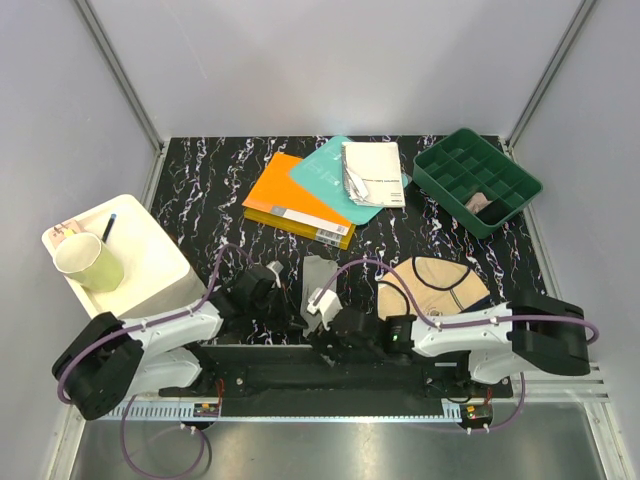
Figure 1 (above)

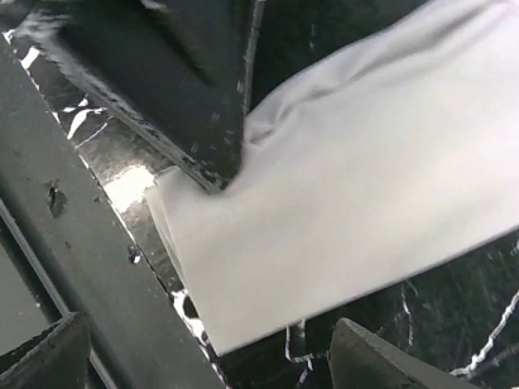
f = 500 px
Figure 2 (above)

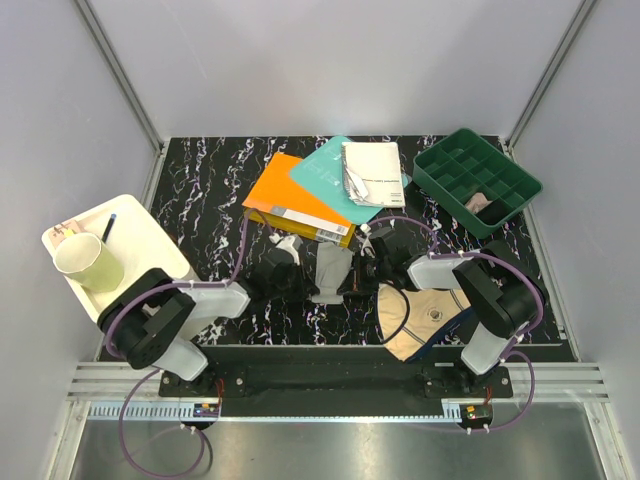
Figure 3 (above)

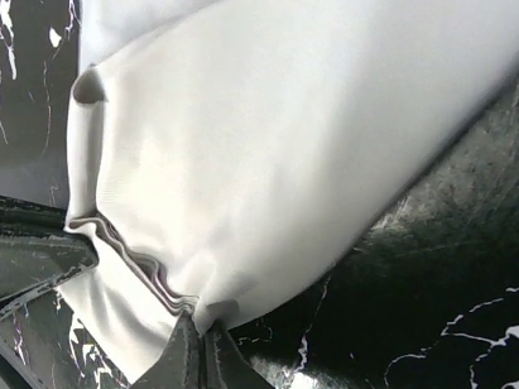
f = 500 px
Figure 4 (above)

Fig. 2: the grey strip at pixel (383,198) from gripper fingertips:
8 cm
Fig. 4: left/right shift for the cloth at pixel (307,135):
right: 2 cm
